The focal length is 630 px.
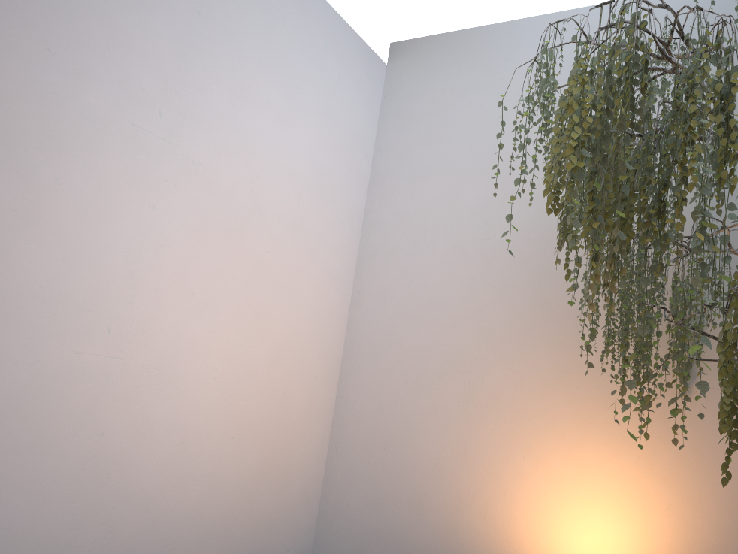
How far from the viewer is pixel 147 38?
113 inches

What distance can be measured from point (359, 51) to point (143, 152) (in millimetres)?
1624

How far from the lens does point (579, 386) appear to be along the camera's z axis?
9.42 ft

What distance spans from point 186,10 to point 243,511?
85.8 inches

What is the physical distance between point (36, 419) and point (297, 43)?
210 cm

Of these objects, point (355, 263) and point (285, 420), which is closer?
point (285, 420)

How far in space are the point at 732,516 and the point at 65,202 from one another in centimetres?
281

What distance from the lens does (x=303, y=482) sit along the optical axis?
343cm

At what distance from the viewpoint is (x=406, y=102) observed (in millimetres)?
4014

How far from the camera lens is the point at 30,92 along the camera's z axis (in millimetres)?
2505

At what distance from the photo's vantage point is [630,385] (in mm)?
1555

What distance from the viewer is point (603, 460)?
8.86 ft

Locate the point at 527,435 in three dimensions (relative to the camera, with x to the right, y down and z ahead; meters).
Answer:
(0.75, 0.77, 2.95)

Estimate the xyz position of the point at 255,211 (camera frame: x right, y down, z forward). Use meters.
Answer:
(-0.51, -0.30, 3.26)

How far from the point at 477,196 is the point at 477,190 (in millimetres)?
36

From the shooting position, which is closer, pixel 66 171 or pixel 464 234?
pixel 66 171

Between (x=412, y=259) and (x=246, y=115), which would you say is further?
(x=412, y=259)

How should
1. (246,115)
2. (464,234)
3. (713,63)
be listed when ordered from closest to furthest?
1. (713,63)
2. (246,115)
3. (464,234)

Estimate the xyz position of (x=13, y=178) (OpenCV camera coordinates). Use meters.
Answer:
(-1.09, -0.30, 2.44)

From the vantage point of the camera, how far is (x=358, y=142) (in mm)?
3921

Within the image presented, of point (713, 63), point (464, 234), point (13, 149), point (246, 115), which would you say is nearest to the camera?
point (713, 63)

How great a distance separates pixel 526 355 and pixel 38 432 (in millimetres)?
1923

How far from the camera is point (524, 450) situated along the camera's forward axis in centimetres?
294
